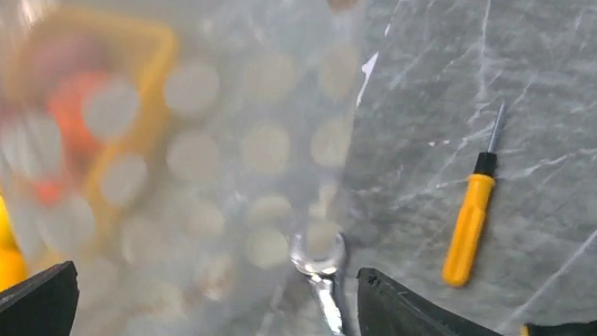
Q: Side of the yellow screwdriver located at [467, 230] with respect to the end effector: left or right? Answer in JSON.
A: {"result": "right"}
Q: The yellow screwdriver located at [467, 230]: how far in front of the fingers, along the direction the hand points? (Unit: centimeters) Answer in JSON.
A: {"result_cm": 13.0}
